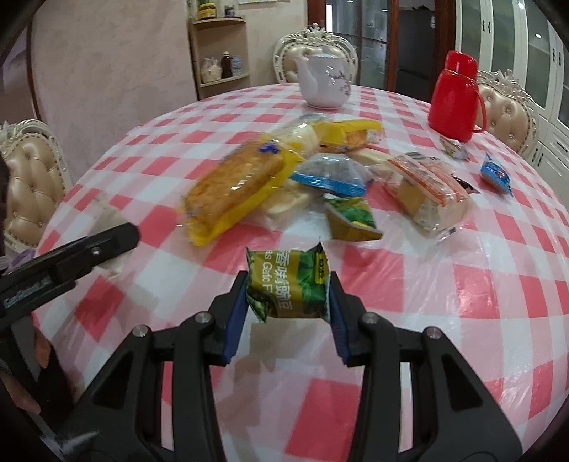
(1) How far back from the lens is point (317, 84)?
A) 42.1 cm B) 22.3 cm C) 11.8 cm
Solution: A) 42.1 cm
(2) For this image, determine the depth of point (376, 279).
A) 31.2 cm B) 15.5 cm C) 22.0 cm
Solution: B) 15.5 cm
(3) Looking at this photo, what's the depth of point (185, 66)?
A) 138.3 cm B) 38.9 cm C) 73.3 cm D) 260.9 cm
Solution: C) 73.3 cm
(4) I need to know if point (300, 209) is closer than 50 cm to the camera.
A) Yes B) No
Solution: A) Yes
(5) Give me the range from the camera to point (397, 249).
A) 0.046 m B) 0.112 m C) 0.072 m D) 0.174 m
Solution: D) 0.174 m
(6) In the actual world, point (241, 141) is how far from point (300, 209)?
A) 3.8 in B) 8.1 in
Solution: B) 8.1 in
